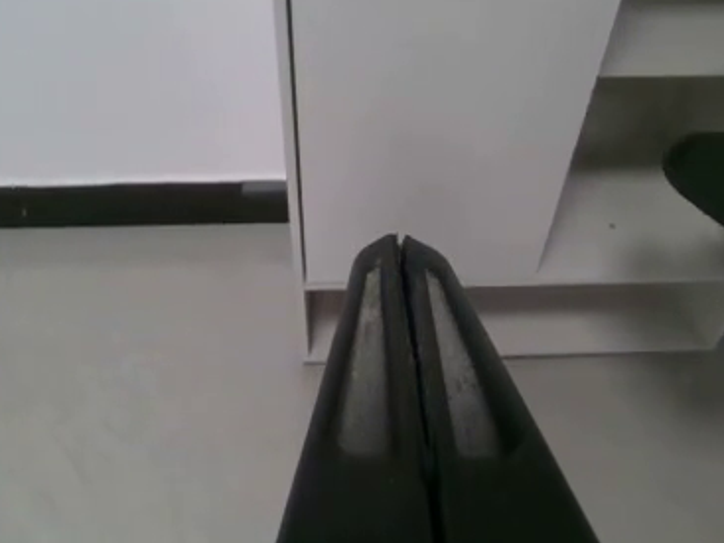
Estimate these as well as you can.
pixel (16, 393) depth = 64.2 cm
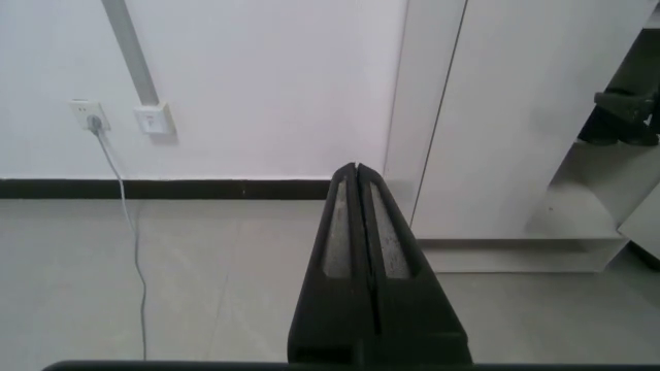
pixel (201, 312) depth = 64.5 cm
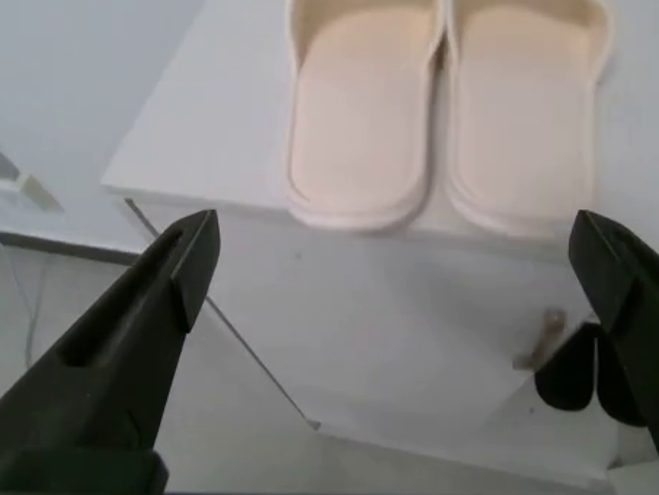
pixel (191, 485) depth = 82.9 cm
